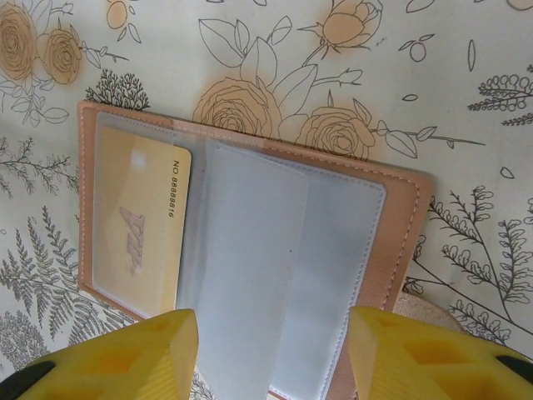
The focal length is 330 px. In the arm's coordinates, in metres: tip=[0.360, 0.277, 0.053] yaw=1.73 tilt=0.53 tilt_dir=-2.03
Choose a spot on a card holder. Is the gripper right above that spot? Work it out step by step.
Card holder: at (298, 235)
Where the gripper would land: (306, 285)
Offset right in the image ~ -0.003 m
Offset up in the image ~ 0.019 m
Image right, in the arm's axes = (cos(yaw), sin(yaw)) = (cos(1.73), sin(1.73)) = (-0.159, 0.987)
Image up, in the arm's axes = (-sin(yaw), cos(yaw)) = (-0.987, -0.159)
Move = offset right * image right + offset up * image up = -0.003 * (-0.159, 0.987) + 0.019 * (-0.987, -0.159) = (-0.018, -0.006) m
Goal = tip + move = (0.360, 0.277) + (-0.018, -0.006) = (0.342, 0.271) m
Length of the move = sqrt((-0.018)**2 + (-0.006)**2) = 0.019 m
Lined up (within 0.02 m)? 0.019 < 0.02, so yes
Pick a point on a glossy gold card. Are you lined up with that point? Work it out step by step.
Glossy gold card: at (141, 174)
Where the gripper would land: (306, 285)
Offset right in the image ~ -0.082 m
Offset up in the image ~ 0.039 m
Image right, in the arm's axes = (cos(yaw), sin(yaw)) = (cos(1.73), sin(1.73)) = (-0.159, 0.987)
Image up, in the arm's axes = (-sin(yaw), cos(yaw)) = (-0.987, -0.159)
Move = offset right * image right + offset up * image up = -0.082 * (-0.159, 0.987) + 0.039 * (-0.987, -0.159) = (-0.025, -0.087) m
Goal = tip + move = (0.360, 0.277) + (-0.025, -0.087) = (0.335, 0.190) m
Length of the move = sqrt((-0.025)**2 + (-0.087)**2) = 0.091 m
Lined up (within 0.02 m)? 0.091 >= 0.02, so no
